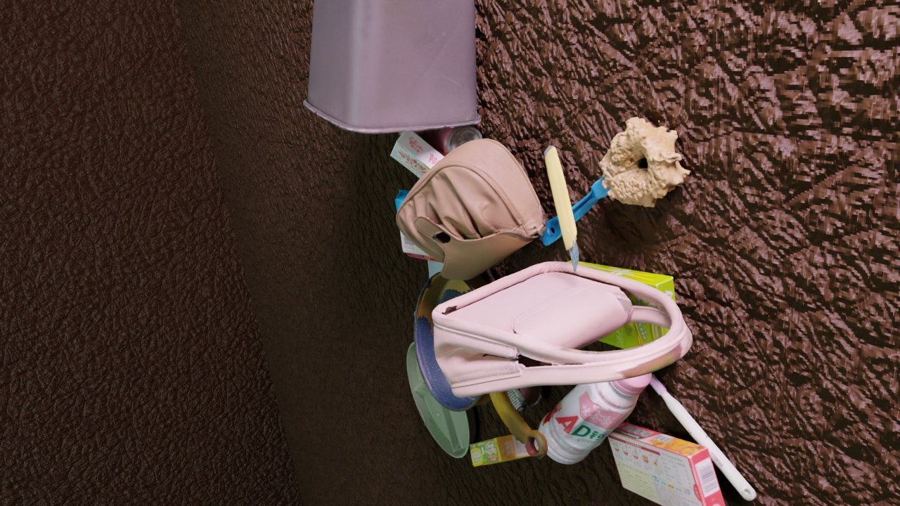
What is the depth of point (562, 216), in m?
0.685
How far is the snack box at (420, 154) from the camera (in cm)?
91.1
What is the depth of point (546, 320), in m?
0.579
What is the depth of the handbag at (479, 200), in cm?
79.6
